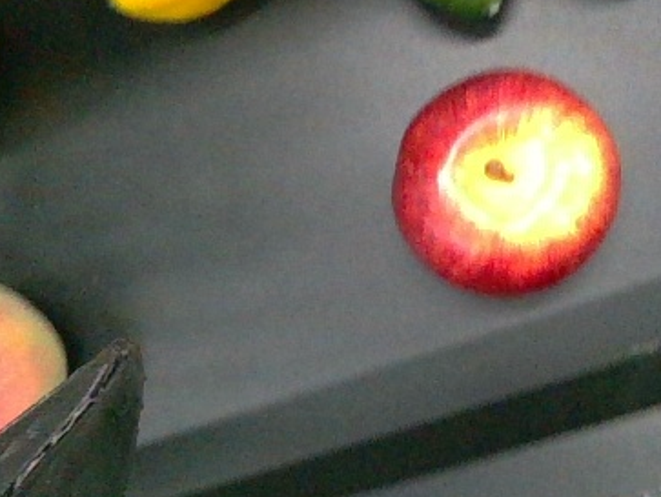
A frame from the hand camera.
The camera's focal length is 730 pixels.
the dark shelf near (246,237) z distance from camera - 34 cm
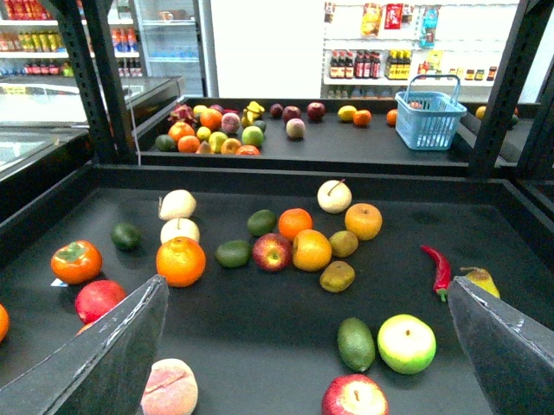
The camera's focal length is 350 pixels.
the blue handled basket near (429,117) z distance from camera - 135 cm
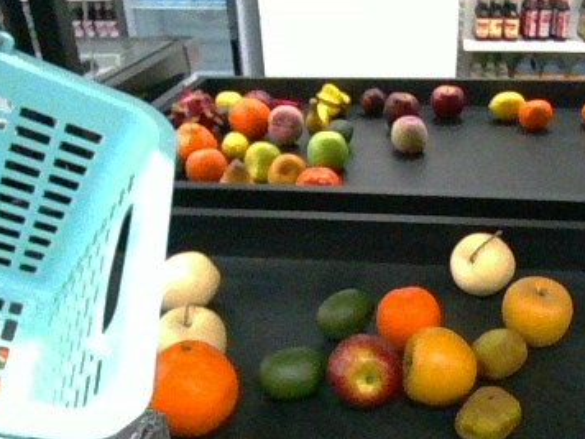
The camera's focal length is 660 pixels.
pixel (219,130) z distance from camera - 168 cm
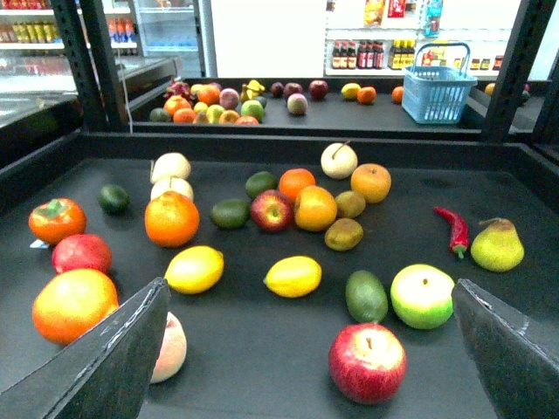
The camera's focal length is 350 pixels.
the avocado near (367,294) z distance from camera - 48 cm
